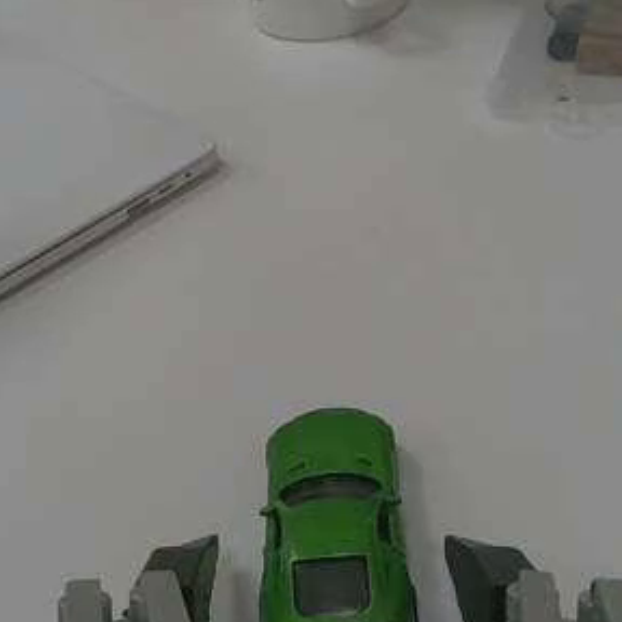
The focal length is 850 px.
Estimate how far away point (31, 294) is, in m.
0.319
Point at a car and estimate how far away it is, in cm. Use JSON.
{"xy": [333, 528], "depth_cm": 19.9}
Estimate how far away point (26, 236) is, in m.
0.331
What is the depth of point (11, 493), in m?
0.251
